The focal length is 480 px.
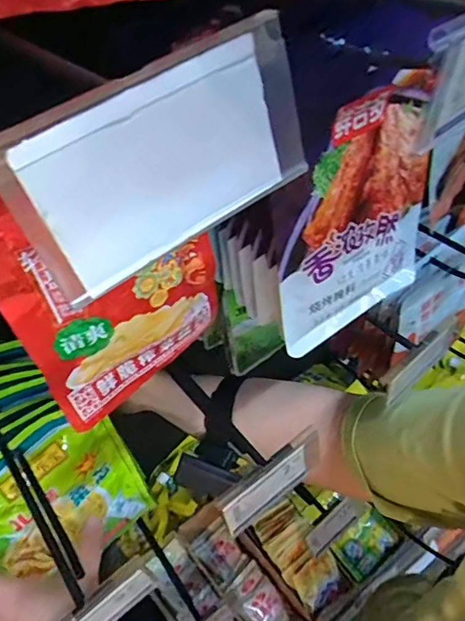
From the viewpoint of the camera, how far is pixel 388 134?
272 millimetres

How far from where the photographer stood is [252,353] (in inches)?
21.80

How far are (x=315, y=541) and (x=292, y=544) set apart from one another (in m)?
0.426

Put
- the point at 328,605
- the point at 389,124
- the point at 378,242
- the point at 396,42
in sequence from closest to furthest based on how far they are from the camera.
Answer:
the point at 396,42 < the point at 389,124 < the point at 378,242 < the point at 328,605

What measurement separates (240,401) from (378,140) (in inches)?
10.54

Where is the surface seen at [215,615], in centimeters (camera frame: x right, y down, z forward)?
(-1.7, 29.8, 46.3)

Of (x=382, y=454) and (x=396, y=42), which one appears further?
(x=382, y=454)

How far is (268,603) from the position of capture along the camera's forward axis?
853 mm

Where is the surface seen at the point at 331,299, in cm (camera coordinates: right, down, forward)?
(6.5, -0.7, 31.2)

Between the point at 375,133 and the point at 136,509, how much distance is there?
0.413 meters

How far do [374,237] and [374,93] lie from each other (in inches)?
3.52

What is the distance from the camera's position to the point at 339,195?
268 mm

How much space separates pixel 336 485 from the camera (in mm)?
419

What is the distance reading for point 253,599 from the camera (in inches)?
33.71

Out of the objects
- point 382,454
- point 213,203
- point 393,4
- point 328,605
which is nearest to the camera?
point 213,203

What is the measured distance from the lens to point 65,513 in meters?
0.415

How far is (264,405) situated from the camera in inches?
17.42

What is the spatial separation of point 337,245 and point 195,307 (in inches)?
3.70

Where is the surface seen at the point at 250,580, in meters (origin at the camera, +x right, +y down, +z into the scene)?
(0.033, 0.500, 0.878)

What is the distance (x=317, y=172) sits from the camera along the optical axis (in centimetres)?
25.0

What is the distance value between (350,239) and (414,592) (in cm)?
42.1

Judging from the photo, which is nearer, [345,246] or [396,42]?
[396,42]

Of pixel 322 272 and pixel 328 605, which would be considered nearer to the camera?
pixel 322 272
